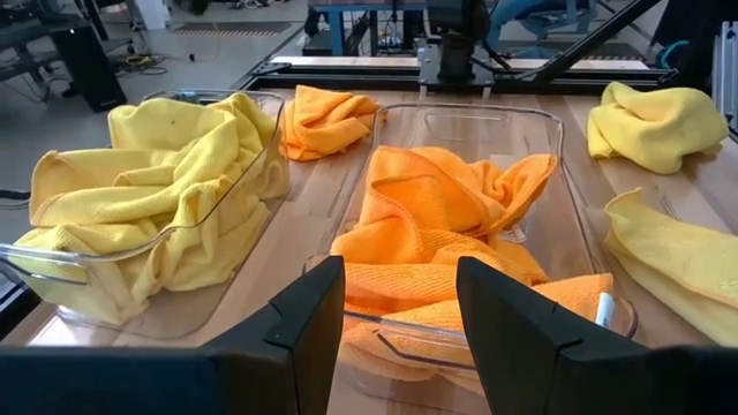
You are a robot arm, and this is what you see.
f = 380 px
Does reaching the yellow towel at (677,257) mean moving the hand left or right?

Right.

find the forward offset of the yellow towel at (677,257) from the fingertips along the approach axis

176 mm.

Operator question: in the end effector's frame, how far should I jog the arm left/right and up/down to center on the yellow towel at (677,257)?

Right by 239 mm, down by 84 mm.

